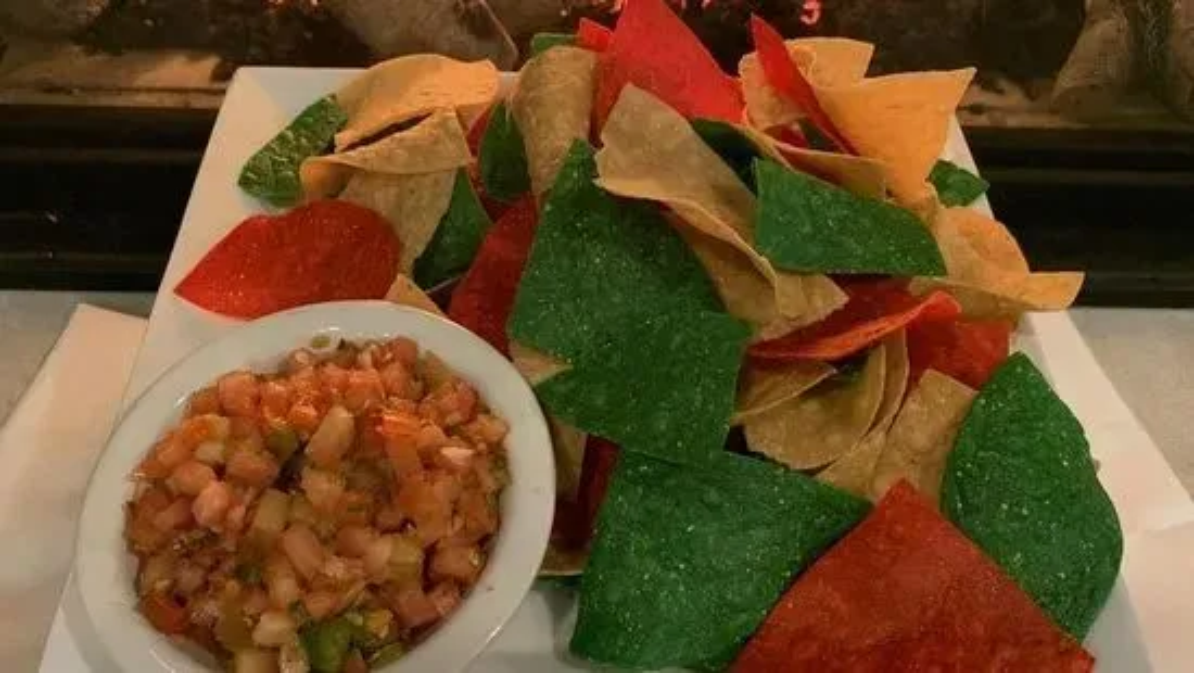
1. How far into the scene is the green tortilla chip seen at (626, 322), counting from the camera? (Unit: mm) A rough figure will do. Answer in a sentence.
The z-distance from the camera to the green tortilla chip seen at (626, 322) is 514 millimetres.
2. Figure out the length of the yellow tortilla chip seen at (706, 213). (Unit: mm) A rough figure will do. Answer in a sentence.
The maximum extent of the yellow tortilla chip seen at (706, 213) is roughly 69 millimetres.
3. Compute the real length of the green tortilla chip seen at (626, 322). (Unit: mm) A rough figure will do. Answer in a sentence.
The physical length of the green tortilla chip seen at (626, 322) comes to roughly 74 millimetres.
